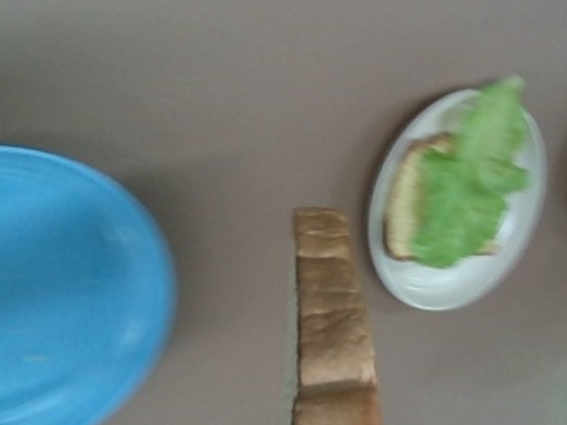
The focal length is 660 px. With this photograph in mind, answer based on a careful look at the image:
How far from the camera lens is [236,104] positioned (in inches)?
18.07

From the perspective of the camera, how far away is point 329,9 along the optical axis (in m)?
0.473

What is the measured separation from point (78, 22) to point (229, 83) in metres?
0.099

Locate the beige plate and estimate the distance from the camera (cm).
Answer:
(410,287), 57.4 cm

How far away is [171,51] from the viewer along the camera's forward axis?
1.404ft

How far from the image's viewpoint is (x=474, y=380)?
0.686 m

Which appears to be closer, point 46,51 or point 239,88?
point 46,51

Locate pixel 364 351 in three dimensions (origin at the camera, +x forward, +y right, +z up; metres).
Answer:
(0.149, 0.019, -0.032)

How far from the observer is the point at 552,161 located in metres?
0.645

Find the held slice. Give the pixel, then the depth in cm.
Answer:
[330,353], 14.8 cm

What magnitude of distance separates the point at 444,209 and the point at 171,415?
27.1 cm

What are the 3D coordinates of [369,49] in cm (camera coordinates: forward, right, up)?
(49.9, 6.6, 12.2)

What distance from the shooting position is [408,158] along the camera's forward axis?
0.516 metres

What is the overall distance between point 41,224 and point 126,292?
0.228ft

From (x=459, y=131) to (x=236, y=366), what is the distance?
0.264 m

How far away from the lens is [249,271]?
1.650 ft

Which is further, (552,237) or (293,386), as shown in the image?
(552,237)

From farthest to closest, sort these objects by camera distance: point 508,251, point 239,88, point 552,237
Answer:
point 552,237 → point 508,251 → point 239,88

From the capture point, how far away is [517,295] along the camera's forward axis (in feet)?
2.237
